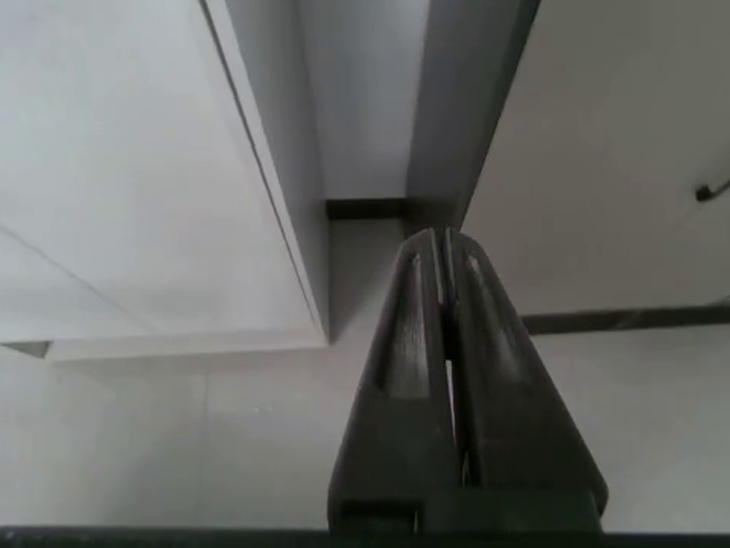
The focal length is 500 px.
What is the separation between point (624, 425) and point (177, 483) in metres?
0.922

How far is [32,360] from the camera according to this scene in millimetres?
1076

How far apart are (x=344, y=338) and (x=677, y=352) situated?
2.511 ft

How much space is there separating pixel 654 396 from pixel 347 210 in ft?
2.669

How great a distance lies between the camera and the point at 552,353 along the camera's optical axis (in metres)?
1.076

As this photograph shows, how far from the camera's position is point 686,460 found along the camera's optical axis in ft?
3.279

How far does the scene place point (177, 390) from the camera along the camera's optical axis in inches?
41.11

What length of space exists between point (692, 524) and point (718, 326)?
454 mm

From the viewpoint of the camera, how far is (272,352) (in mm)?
1077

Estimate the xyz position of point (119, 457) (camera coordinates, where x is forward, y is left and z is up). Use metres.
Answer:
(0.999, 0.478, -0.358)

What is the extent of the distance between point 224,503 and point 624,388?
86.4 cm

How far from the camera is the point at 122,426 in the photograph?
1021 millimetres

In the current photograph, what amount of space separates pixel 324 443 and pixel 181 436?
28.5cm

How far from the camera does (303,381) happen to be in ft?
3.436

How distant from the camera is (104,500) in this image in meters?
0.971

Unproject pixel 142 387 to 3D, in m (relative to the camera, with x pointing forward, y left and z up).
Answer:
(1.045, 0.455, -0.232)

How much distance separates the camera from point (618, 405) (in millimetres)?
1032

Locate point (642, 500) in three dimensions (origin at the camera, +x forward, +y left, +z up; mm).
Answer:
(970, -572, -467)
